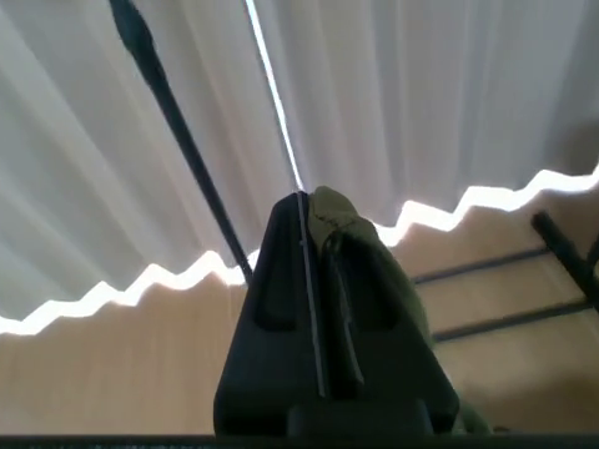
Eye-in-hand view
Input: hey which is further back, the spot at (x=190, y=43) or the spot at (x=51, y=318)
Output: The spot at (x=51, y=318).
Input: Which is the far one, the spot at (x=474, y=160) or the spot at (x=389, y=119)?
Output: The spot at (x=474, y=160).
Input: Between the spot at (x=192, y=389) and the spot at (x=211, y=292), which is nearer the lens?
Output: The spot at (x=192, y=389).
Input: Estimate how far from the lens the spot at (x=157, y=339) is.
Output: ~110.8 centimeters.
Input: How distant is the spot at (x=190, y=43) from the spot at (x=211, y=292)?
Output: ~68.2 centimeters.
